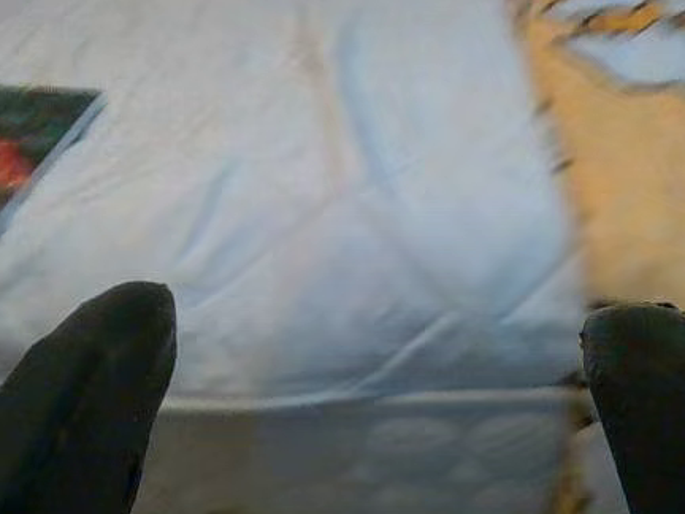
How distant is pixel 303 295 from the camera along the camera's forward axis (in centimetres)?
40.2

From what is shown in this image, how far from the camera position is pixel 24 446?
0.059 m

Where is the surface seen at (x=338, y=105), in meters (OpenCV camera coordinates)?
(-0.003, -0.122, 0.524)

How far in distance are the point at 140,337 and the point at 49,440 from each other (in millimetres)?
24

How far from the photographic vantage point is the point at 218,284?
16.23 inches

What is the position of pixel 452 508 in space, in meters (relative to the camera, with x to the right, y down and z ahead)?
(0.082, 0.188, 0.477)

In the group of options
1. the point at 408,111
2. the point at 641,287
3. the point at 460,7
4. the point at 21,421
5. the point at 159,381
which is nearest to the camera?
the point at 21,421

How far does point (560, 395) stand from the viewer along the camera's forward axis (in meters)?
0.411

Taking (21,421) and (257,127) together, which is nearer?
(21,421)

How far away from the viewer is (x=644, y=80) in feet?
1.654

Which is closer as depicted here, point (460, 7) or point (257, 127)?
point (257, 127)

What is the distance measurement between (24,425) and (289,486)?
1.419 ft

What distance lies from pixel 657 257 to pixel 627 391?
339mm

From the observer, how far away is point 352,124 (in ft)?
1.631

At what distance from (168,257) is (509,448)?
26.3cm

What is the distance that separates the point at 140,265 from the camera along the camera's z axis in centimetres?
42.0

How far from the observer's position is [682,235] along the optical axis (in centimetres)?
39.3

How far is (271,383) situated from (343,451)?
0.083 m

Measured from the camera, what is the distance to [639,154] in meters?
0.435

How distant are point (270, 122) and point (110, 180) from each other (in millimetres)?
131

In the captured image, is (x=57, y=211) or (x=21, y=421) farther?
(x=57, y=211)

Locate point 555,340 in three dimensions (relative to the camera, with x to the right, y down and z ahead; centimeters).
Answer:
(13.0, 5.1, 39.4)

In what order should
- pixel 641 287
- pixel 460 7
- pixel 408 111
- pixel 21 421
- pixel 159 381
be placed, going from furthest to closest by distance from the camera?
pixel 460 7 → pixel 408 111 → pixel 641 287 → pixel 159 381 → pixel 21 421
